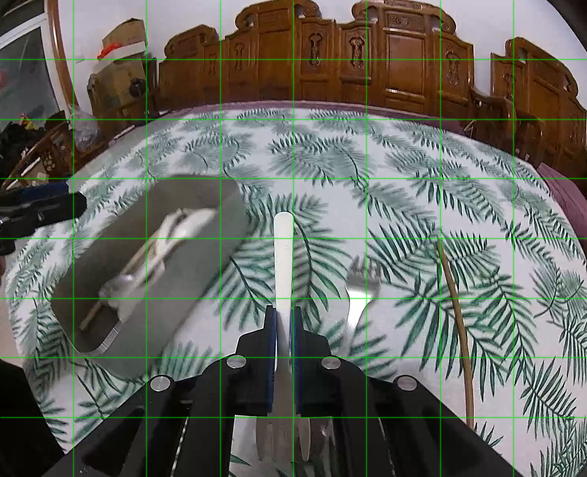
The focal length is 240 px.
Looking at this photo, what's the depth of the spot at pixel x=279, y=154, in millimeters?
393

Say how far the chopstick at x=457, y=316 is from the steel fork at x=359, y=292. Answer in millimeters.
89

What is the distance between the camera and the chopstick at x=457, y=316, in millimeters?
161

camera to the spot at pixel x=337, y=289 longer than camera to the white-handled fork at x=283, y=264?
Yes.

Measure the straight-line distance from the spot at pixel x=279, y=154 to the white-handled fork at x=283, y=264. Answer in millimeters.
298

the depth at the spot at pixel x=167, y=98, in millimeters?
1509

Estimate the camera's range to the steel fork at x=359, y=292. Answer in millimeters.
190

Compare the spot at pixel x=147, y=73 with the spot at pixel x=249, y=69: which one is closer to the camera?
spot at pixel x=249, y=69

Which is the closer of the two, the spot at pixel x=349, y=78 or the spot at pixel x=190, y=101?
spot at pixel x=349, y=78

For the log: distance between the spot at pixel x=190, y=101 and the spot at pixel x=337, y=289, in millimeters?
1793

